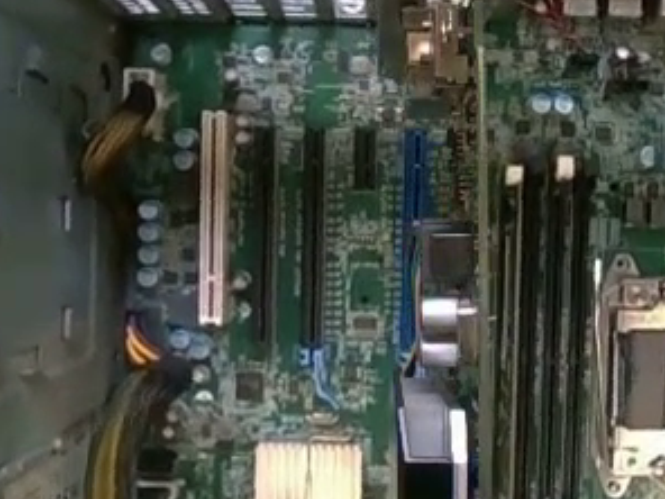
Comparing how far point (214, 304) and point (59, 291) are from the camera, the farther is point (214, 304).
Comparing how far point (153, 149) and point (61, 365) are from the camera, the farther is point (153, 149).
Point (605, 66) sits 36.0 cm from the camera.
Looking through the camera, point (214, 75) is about 36.8 cm away.
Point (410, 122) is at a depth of 36.4 cm.
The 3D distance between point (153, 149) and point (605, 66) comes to 18.7 cm.
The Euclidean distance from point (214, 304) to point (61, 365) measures 6.8 cm.
